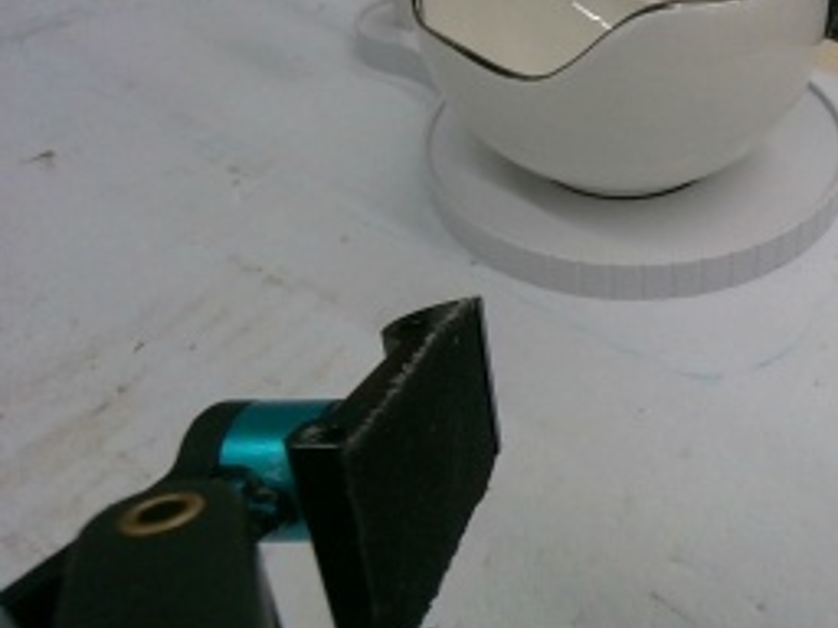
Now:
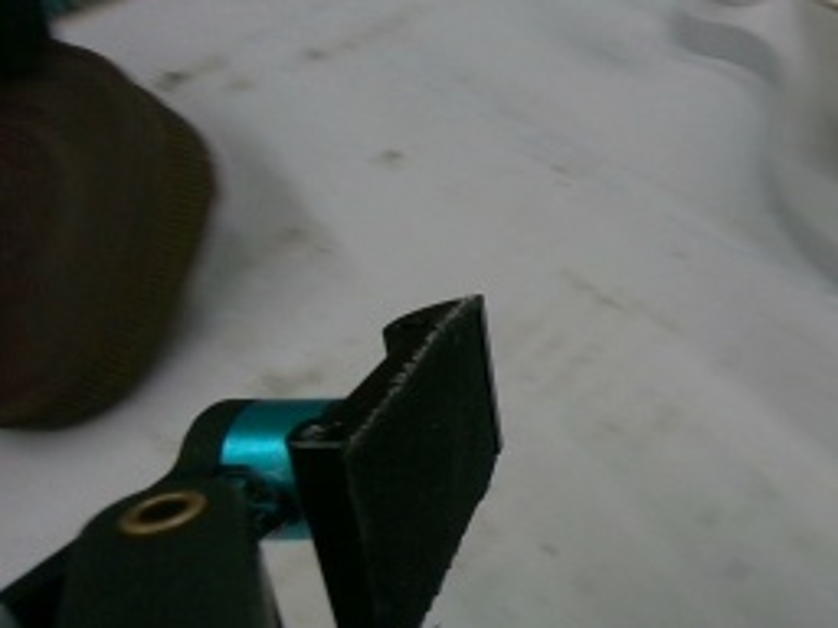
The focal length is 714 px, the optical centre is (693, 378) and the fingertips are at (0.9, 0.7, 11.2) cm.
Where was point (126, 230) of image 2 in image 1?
out of view
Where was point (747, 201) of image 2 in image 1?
[408, 194]
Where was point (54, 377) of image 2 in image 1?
out of view
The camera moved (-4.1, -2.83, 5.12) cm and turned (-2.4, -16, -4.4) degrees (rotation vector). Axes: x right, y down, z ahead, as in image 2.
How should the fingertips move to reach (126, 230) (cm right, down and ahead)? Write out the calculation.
Match in image 1: out of view, so can't triangulate
Depth by eye ≈ 19.1 cm
Right of the camera = (x − centre x) × depth ÷ focal length = (126 − 693) × 19.1 ÷ 714 = -15.2 cm
Down from the camera = (y − centre y) × depth ÷ focal length = (230 − 378) × 19.1 ÷ 714 = -4.0 cm
From the fingertips = (right, down, depth) − fingertips = (-15.2, -4.0, 19.1) − (0.9, 0.7, 11.2) = (-16.1, -4.7, 7.9) cm
Is that point where the fingertips would close? no
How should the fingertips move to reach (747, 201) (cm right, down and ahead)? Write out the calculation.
Match in image 1: (408, 194)
Lens distortion: small
With the camera's turn undone = (408, 194) rotated by (2.4, 16, 4.4) degrees = (634, 162)
Parallax in x = 634 − 747 = -113 px
Pixels from centre = 634 − 693 = -59 px
Depth = (focal length × move right − pixels from centre × move ahead) ÷ parallax = (714 × (-4.1) − (-59) × 5.12) ÷ (-113) = (-2927.4 − (-302.08)) ÷ (-113) = -2625.32 ÷ (-113) = 23.2 cm
Right of the camera = (x − centre x) × depth ÷ focal length = (747 − 693) × 23.2 ÷ 714 = 1.8 cm
Down from the camera = (y − centre y) × depth ÷ focal length = (201 − 378) × 23.2 ÷ 714 = -5.8 cm
From the fingertips = (right, down, depth) − fingertips = (1.8, -5.8, 23.2) − (0.9, 0.7, 11.2) = (0.9, -6.5, 12.0) cm
Is that point where the fingertips would close? no
